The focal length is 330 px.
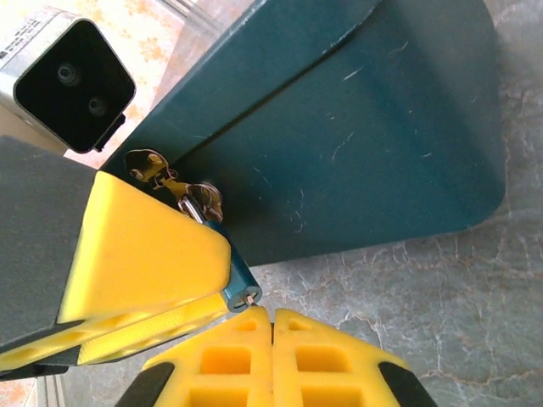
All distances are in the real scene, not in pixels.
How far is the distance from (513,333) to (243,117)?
109 millimetres

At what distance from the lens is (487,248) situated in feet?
0.39

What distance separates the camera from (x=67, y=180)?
0.08 m

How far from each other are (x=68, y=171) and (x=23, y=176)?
11mm

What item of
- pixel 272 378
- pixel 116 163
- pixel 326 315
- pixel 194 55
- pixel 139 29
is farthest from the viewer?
pixel 139 29

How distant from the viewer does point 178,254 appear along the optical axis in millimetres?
83

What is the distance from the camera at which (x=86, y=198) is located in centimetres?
7.8

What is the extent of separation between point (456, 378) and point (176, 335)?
0.319ft

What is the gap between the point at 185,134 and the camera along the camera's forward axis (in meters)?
0.09

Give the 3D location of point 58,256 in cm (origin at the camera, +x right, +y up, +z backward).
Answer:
(-4.7, -1.2, -7.2)

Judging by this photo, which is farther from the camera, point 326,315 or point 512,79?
point 326,315

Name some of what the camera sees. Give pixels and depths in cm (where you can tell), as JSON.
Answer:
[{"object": "padlock", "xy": [238, 282], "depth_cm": 9.1}, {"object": "tin", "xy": [356, 127]}]

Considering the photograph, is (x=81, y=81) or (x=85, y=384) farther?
(x=85, y=384)

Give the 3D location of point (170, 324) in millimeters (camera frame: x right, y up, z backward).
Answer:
(-31, -37, -99)

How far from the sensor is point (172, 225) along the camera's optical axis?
84 millimetres

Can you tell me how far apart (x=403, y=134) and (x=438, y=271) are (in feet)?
0.27

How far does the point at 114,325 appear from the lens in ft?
0.25

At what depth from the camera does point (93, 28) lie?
0.422 ft
